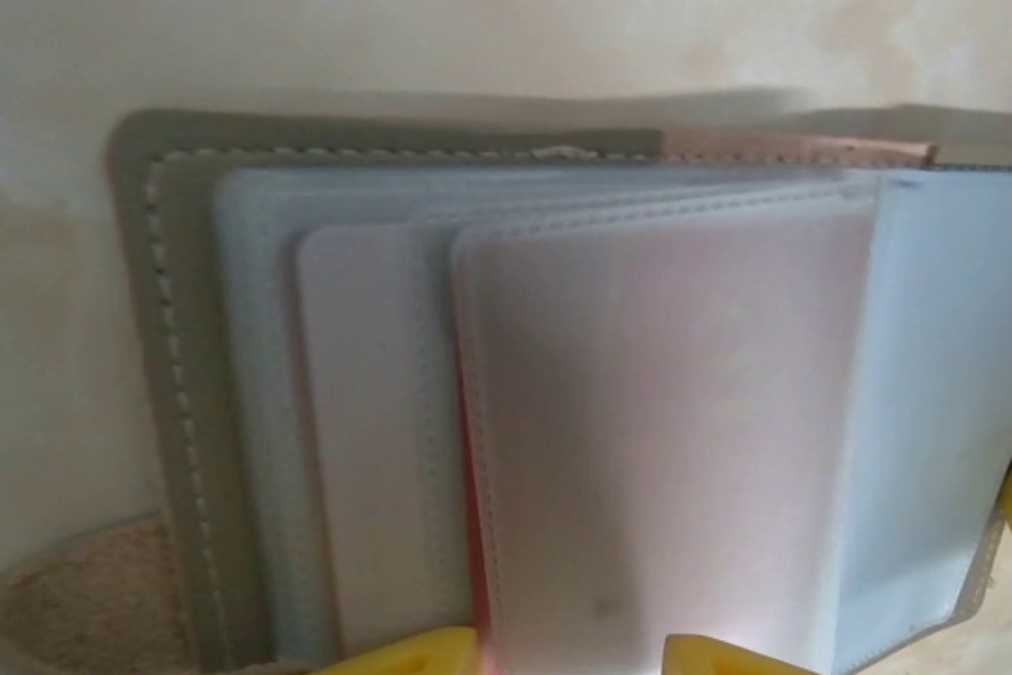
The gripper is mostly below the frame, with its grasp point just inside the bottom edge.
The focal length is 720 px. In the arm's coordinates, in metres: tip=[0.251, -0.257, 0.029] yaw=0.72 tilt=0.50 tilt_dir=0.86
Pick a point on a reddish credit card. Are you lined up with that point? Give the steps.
Reddish credit card: at (476, 563)
Going straight down, the gripper lands at: (559, 648)
Error right in the image ≈ -0.011 m
Error up in the image ≈ 0.016 m
Image right, in the arm's axes = (cos(yaw), sin(yaw)) = (cos(0.72), sin(0.72)) = (0.752, 0.659)
Image up, in the arm's axes = (-sin(yaw), cos(yaw)) = (-0.659, 0.752)
Move = error right × image right + error up × image up = -0.011 × (0.752, 0.659) + 0.016 × (-0.659, 0.752) = (-0.019, 0.005) m
Target = tip + move = (0.251, -0.257) + (-0.019, 0.005) = (0.232, -0.252) m
Distance to move = √((-0.019)² + 0.005²) = 0.01965 m
Lined up (within 0.02 m)? 0.01965 < 0.02, so yes
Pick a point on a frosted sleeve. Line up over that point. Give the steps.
Frosted sleeve: at (668, 436)
Going straight down, the gripper lands at: (559, 648)
Error right in the image ≈ 0.016 m
Error up in the image ≈ 0.029 m
Image right, in the arm's axes = (cos(yaw), sin(yaw)) = (cos(0.72), sin(0.72)) = (0.752, 0.659)
Image up, in the arm's axes = (-sin(yaw), cos(yaw)) = (-0.659, 0.752)
Move = error right × image right + error up × image up = 0.016 × (0.752, 0.659) + 0.029 × (-0.659, 0.752) = (-0.007, 0.032) m
Target = tip + move = (0.251, -0.257) + (-0.007, 0.032) = (0.244, -0.225) m
Distance to move = √((-0.007)² + 0.032²) = 0.033 m
Lined up before moving (within 0.02 m)? 0.033 ≥ 0.02, so no
